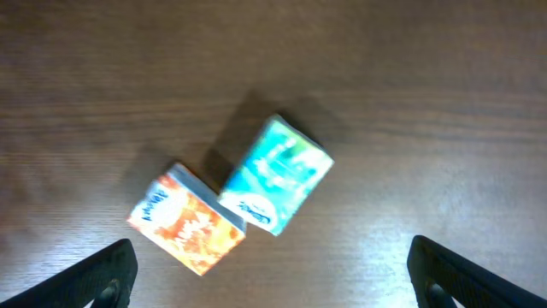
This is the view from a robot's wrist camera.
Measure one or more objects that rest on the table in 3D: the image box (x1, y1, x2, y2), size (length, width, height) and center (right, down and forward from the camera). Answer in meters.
orange small box: [127, 163, 245, 275]; [0.073, 0.055, 0.027]; [-0.063, 0.048, 0.215] m

